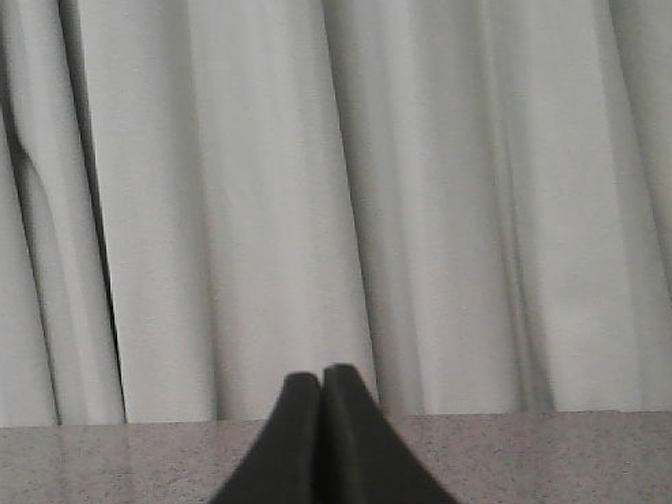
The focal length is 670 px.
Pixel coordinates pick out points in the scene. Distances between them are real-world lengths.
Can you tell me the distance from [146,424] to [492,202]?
0.419 meters

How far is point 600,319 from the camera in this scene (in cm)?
63.7

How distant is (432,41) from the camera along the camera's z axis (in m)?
0.629

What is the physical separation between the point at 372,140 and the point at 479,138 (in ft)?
0.339

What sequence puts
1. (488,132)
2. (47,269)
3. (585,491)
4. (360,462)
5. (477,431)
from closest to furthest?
(360,462) → (585,491) → (477,431) → (488,132) → (47,269)

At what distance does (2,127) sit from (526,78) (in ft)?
1.758

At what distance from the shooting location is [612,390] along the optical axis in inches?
25.26

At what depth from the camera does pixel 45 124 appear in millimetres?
673

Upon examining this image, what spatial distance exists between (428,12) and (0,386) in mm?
582

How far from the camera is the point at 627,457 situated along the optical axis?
548 mm

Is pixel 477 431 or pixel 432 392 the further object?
pixel 432 392

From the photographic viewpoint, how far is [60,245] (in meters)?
0.688

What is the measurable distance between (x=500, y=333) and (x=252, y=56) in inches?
14.49

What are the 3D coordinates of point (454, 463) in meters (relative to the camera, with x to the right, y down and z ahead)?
(0.097, 0.173, 0.555)

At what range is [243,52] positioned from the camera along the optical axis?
26.29 inches

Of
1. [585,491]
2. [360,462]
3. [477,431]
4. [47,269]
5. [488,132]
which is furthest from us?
[47,269]

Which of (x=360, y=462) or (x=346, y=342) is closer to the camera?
(x=360, y=462)

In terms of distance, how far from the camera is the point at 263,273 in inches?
27.30

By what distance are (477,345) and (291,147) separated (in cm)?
26.6

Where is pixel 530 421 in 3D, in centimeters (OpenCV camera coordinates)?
(18.2, 15.8, 63.3)

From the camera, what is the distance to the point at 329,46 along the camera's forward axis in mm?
663

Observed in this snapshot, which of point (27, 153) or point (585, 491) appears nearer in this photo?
point (585, 491)

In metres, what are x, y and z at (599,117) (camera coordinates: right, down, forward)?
(0.239, -0.122, 0.613)
